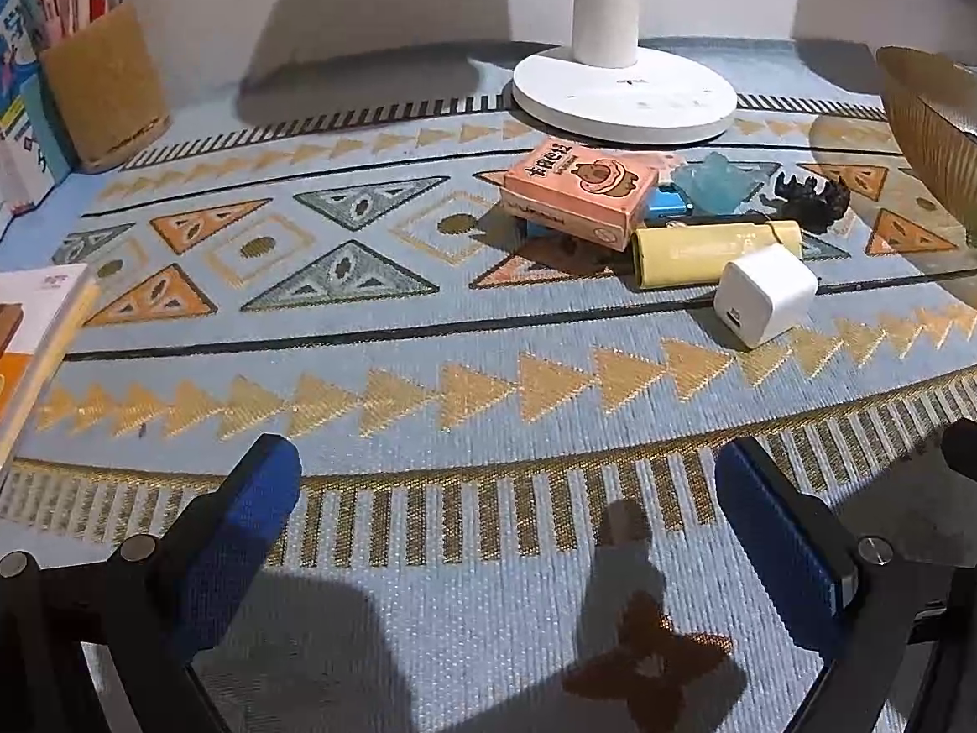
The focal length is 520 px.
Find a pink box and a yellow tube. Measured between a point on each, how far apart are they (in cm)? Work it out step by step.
Pink box: pixel (572, 188), depth: about 20.1 cm
Yellow tube: pixel (678, 253), depth: about 19.6 cm
Offset in the image plane: about 4.9 cm
Depth offset = 20.1 - 19.6 = 0.5 cm
Total distance = sqrt(offset in the image plane^2 + depth offset^2) = sqrt(4.9^2 + 0.5^2) = 4.9 cm
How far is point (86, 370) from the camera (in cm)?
17.7
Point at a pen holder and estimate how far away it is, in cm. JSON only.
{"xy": [105, 82], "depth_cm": 28.8}
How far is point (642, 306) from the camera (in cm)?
19.7
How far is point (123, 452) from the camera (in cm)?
14.9
